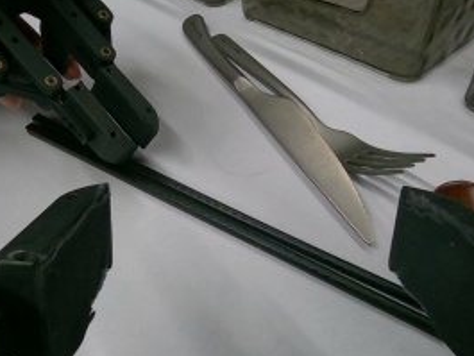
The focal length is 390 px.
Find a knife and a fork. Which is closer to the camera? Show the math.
Knife: pixel (283, 118), depth ≈ 20.8 cm
Fork: pixel (367, 160), depth ≈ 18.1 cm
Depths: 18.1 < 20.8
Closer: fork
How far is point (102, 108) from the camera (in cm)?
18.2
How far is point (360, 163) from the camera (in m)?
0.180
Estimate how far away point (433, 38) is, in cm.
20.6
